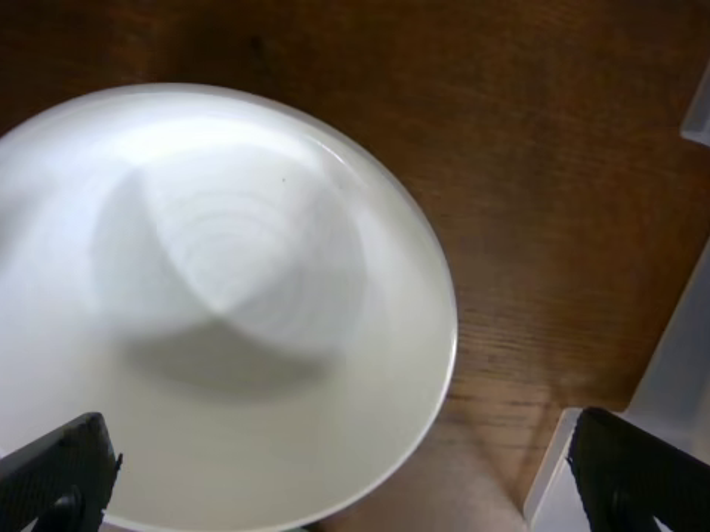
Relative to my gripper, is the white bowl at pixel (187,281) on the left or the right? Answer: Left
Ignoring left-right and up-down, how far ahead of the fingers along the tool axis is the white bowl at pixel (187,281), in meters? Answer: 0.067 m
